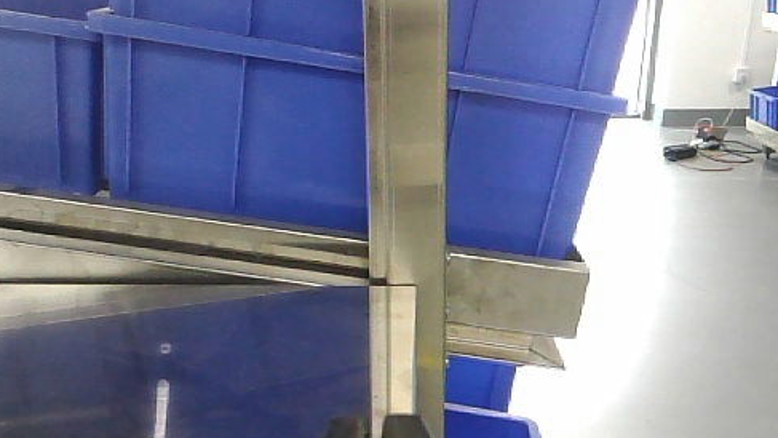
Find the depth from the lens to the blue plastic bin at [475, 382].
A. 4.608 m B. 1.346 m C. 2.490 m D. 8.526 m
B.
